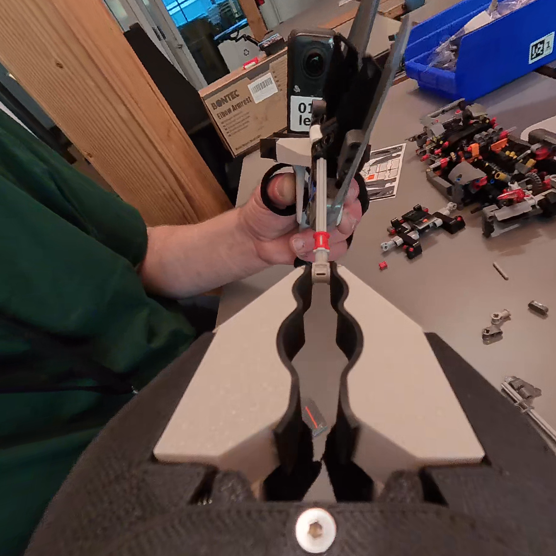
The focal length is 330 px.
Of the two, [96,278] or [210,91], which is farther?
[210,91]

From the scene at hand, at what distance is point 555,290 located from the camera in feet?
0.858

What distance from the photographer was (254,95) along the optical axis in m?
0.819

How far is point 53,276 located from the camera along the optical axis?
334 mm

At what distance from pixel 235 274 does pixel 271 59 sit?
1.984ft

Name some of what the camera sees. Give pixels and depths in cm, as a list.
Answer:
- smaller sub-assembly (421, 224): 36.7 cm
- thin axle (321, 195): 15.6 cm
- sticker sheet (383, 173): 52.9 cm
- cardboard box (245, 104): 82.5 cm

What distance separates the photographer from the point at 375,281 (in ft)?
1.219

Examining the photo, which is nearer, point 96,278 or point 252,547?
point 252,547

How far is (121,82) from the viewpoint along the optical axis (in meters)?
0.752

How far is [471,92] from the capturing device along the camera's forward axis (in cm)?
55.2

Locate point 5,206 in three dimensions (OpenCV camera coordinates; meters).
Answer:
(-0.225, -0.058, 0.321)

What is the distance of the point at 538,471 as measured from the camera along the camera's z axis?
53 millimetres

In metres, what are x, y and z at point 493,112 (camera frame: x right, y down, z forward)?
(0.348, -0.262, 0.510)

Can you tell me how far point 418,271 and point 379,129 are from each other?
42.1 centimetres

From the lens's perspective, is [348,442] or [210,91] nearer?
[348,442]

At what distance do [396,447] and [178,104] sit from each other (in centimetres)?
155.5

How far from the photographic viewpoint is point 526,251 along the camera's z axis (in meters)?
0.303

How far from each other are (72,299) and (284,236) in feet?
0.683
